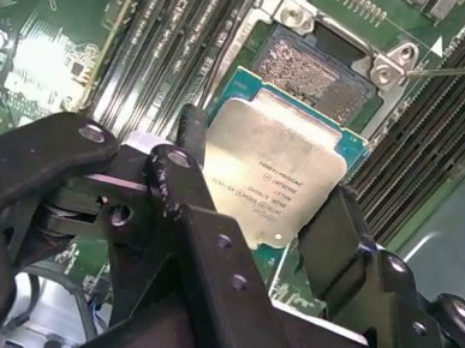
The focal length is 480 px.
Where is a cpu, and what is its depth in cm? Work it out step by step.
Location: (286, 178)
Edges: (208, 133), (323, 202)
Size in pixels = √((323 − 208)² + (202 − 133)²) = 134 px
True size ≈ 4.1 cm
Depth = focal length × true size / size in pixels = 480 × 4.1 / 134 = 14.7 cm
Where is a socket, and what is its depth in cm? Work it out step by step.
Location: (316, 71)
Edges: (262, 47), (364, 108)
Size in pixels = √((364 − 262)² + (108 − 47)²) = 119 px
True size ≈ 5.3 cm
Depth = focal length × true size / size in pixels = 480 × 5.3 / 119 = 21.4 cm
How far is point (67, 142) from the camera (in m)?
0.097
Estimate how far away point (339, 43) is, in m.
0.198
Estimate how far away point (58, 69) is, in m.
0.205
